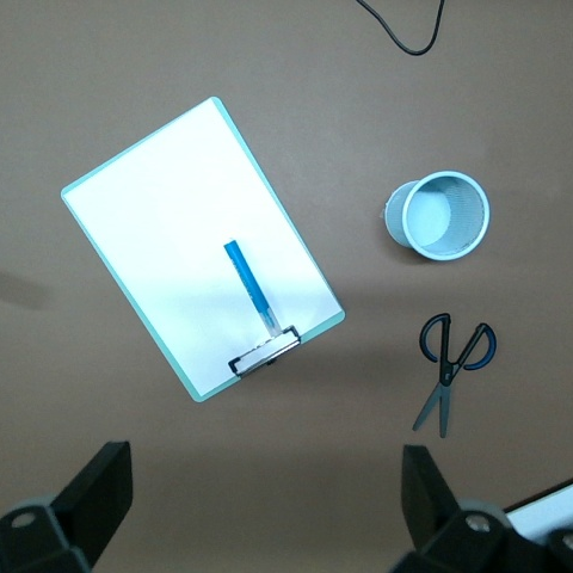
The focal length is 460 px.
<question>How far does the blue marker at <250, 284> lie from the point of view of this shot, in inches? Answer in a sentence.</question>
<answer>The blue marker at <250, 284> is at a depth of 21.8 inches.</answer>
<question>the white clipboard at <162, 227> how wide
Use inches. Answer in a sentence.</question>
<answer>The estimated width of the white clipboard at <162, 227> is 8.7 inches.</answer>
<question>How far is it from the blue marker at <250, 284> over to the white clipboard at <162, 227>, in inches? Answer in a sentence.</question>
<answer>The real-world distance between the blue marker at <250, 284> and the white clipboard at <162, 227> is approximately 5.0 inches.</answer>
